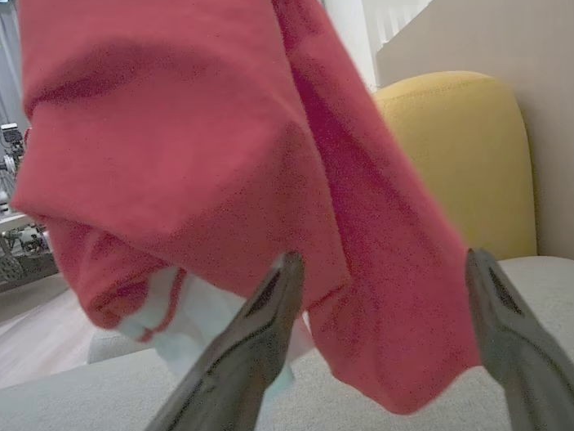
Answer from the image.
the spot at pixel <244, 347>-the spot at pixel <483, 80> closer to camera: The spot at pixel <244, 347>
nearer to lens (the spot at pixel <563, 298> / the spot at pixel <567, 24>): The spot at pixel <563, 298>
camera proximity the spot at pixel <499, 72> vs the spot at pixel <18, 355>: The spot at pixel <499, 72>
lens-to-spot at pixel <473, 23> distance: 0.823 metres
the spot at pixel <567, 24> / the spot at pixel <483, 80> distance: 0.157 metres
